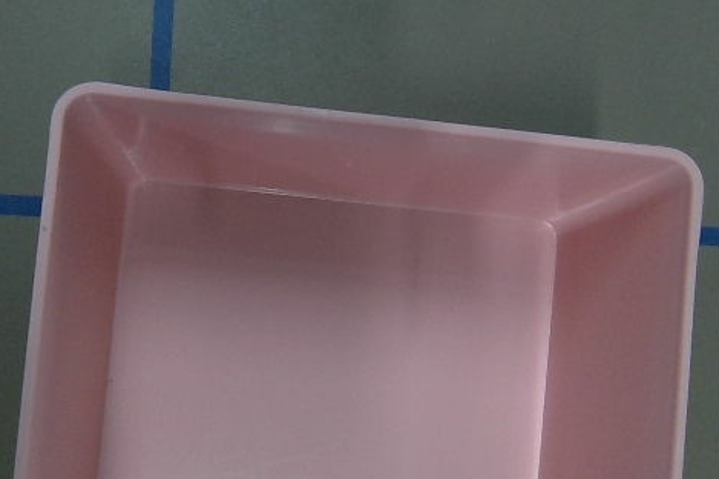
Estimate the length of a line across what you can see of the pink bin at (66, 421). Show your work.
Actual size ~ 24.9 cm
Edge pixels: (23, 387), (682, 447)
Apparent size = sqrt((682 - 23)**2 + (447 - 387)**2) = 662 px
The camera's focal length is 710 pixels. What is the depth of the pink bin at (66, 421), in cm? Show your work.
Distance from the camera = focal length * actual size / apparent size = 710 * 24.9 / 662 = 26.7 cm
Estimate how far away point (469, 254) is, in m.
0.364
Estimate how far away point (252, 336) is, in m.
0.356
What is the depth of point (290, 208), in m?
0.358
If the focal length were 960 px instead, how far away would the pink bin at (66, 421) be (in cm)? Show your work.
Distance from the camera = focal length * actual size / apparent size = 960 * 24.9 / 662 = 36.1 cm
